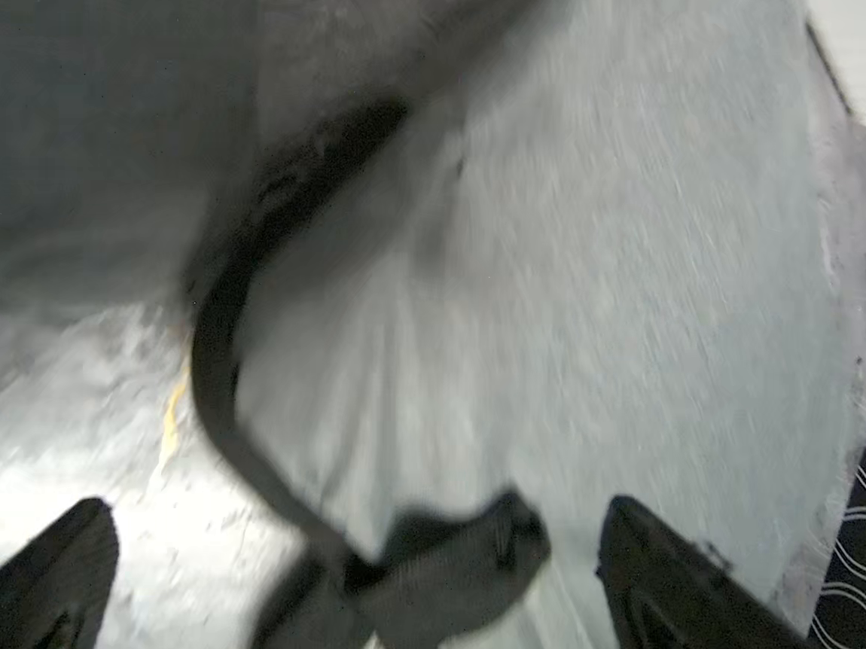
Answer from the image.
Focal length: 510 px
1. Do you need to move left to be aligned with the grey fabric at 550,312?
No.
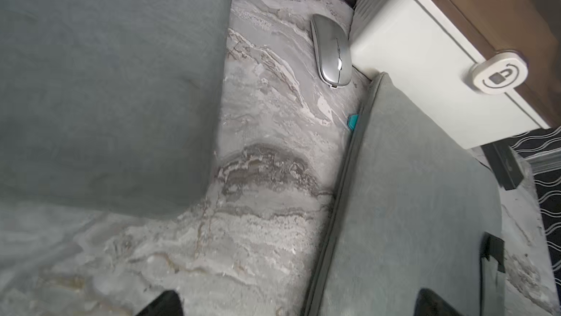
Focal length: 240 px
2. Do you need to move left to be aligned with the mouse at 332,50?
No.
